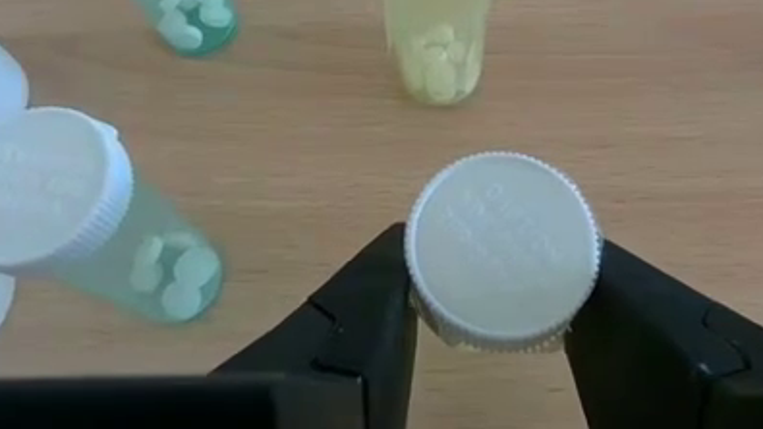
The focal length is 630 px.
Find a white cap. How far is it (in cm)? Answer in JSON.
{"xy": [443, 323], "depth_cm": 8.5}
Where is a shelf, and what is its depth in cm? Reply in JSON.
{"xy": [733, 49], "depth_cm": 17.3}
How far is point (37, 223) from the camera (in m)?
0.092
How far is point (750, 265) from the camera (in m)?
0.148
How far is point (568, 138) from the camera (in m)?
0.162
